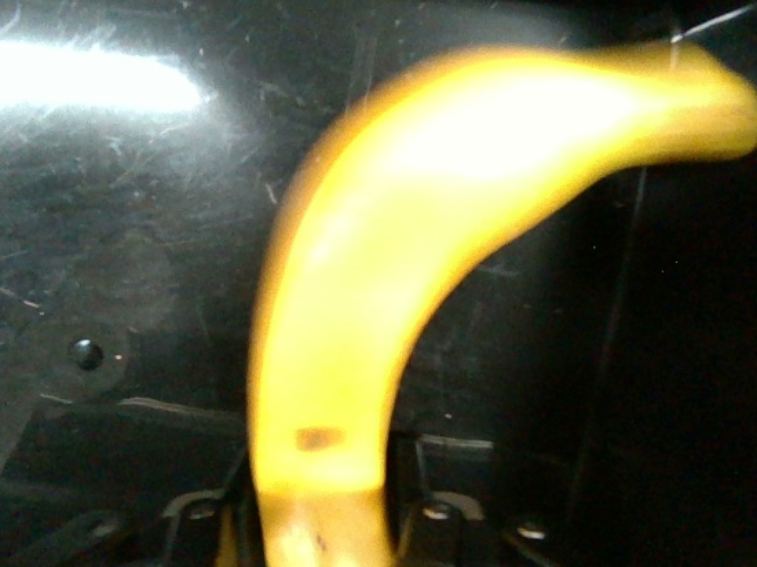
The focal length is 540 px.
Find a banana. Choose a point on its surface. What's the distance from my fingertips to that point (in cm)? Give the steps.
Where the fingertips would meet: at (332, 491), depth ≈ 16.4 cm
Banana: at (390, 299), depth ≈ 10.9 cm
Forward = object depth - fingertip depth = 10.9 - 16.4 = -5.5 cm
Right of the fingertips ≈ 1.5 cm
Down from the fingertips ≈ -6.0 cm
Distance = √(forward² + right² + down²) = √((-5.5)² + 1.5² + (-6.0)²) = 8.3 cm
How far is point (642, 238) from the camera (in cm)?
13.9
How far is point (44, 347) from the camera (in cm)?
15.1
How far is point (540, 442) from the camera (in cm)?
15.7
